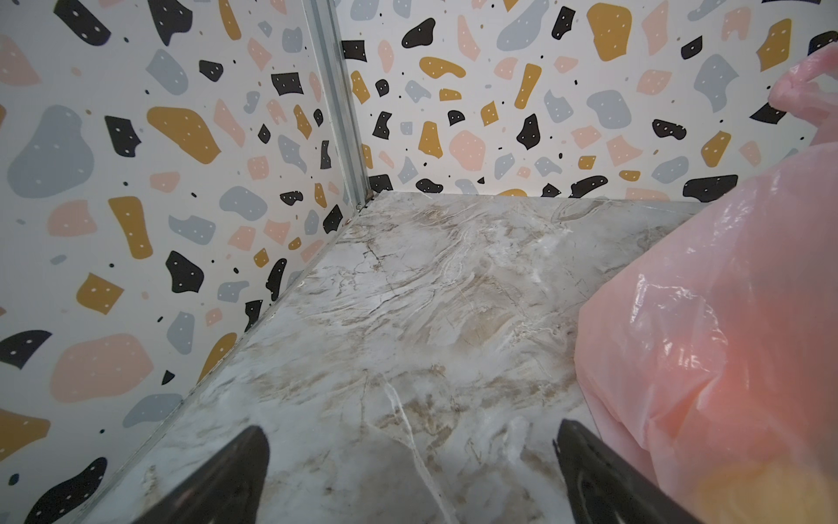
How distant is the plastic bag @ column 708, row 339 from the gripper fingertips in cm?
15.9cm

